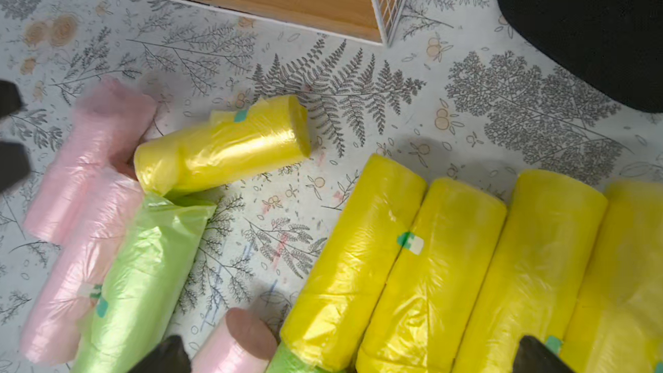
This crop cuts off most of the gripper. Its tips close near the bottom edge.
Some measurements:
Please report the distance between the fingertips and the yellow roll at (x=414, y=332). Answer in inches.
4.9
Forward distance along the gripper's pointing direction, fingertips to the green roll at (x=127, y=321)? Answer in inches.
4.3
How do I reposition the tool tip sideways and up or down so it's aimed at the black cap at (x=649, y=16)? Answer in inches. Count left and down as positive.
[-7.9, -2.5]
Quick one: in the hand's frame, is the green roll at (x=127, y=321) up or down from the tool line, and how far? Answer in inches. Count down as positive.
4.7
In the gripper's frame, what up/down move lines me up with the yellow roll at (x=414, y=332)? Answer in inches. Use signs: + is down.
3.5
